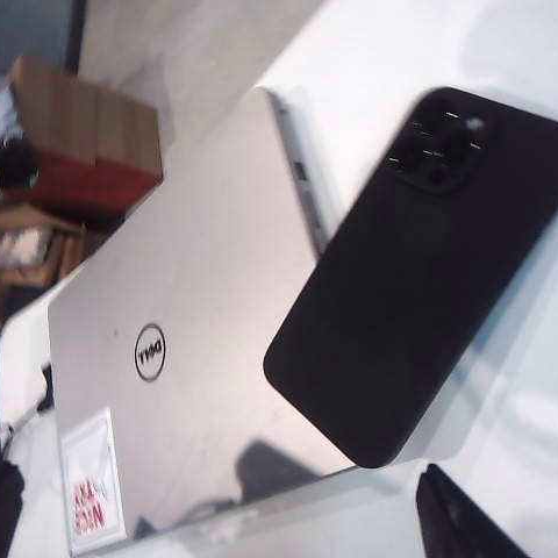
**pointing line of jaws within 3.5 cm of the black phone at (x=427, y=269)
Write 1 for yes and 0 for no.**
0

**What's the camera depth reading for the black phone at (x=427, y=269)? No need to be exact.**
23 cm from the camera.

